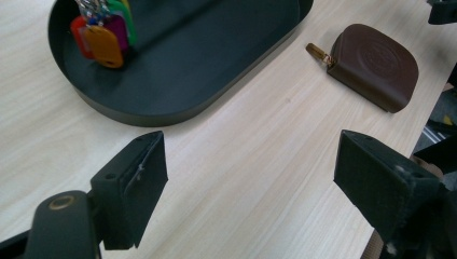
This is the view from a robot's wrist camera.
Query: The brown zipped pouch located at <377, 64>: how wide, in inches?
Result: 4.2 inches
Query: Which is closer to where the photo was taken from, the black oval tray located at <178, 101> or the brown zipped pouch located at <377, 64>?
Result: the black oval tray
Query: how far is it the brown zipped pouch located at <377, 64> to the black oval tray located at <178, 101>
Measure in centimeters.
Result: 23.2 centimeters
